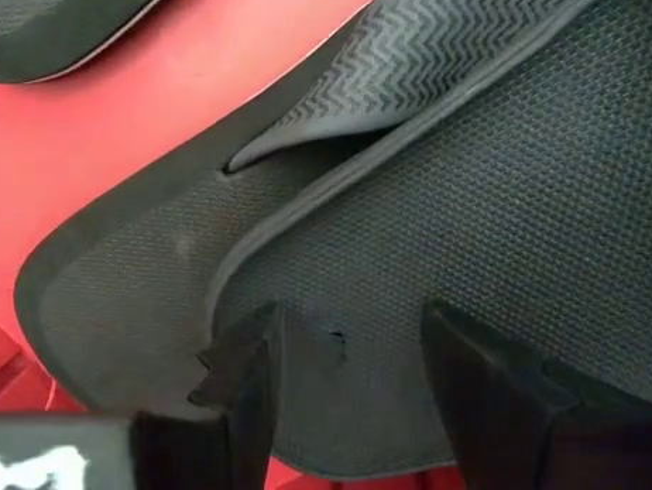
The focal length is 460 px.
Distance between end-effector fingertips and the black slide near x=13, y=31?
(A) 0.192 m
(B) 0.111 m
=> (B) 0.111 m
